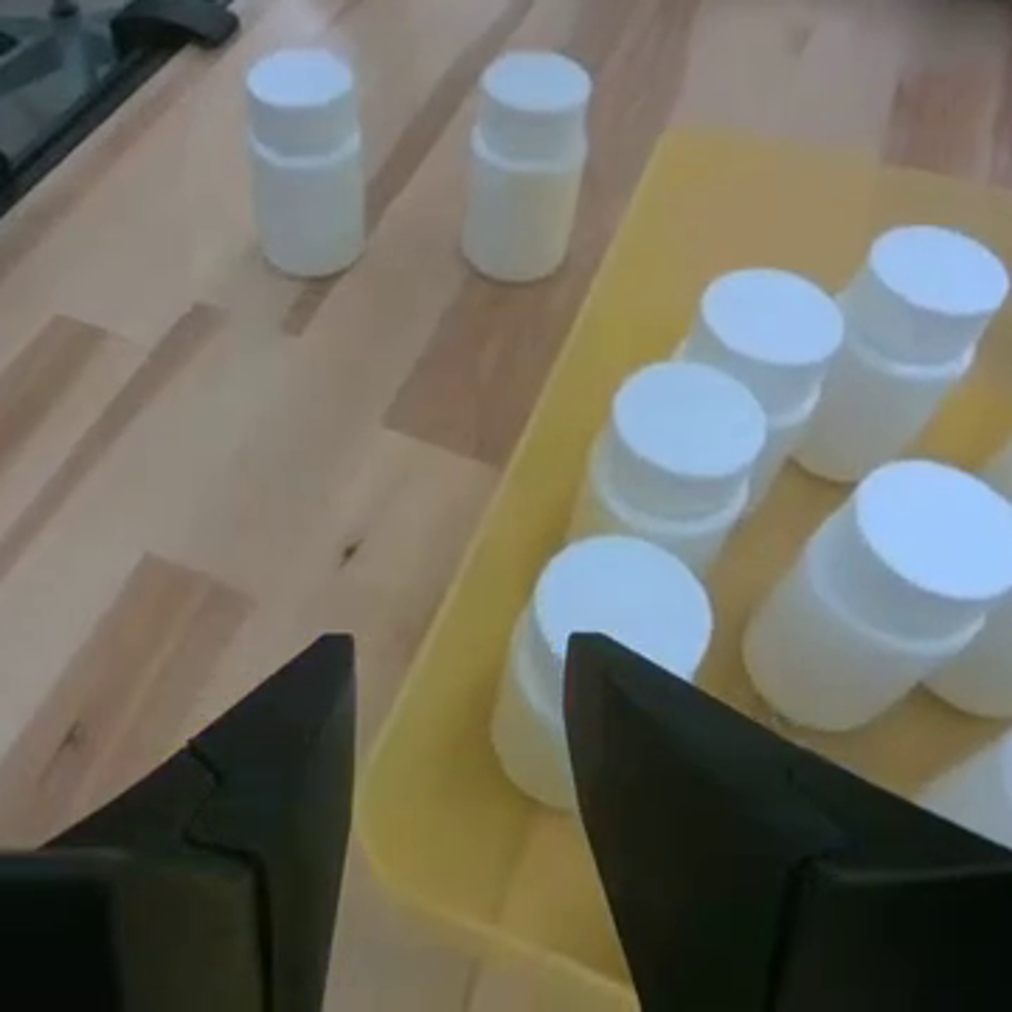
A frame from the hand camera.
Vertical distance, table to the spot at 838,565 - 0.060 meters.
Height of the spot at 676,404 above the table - 0.072 meters.
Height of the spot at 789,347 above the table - 0.072 meters.
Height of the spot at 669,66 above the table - 0.000 meters.
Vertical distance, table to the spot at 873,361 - 0.051 meters.
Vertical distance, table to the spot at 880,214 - 0.052 meters.
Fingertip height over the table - 0.134 meters.
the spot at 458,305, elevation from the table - 0.000 meters.
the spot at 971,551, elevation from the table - 0.072 meters.
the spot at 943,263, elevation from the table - 0.072 meters.
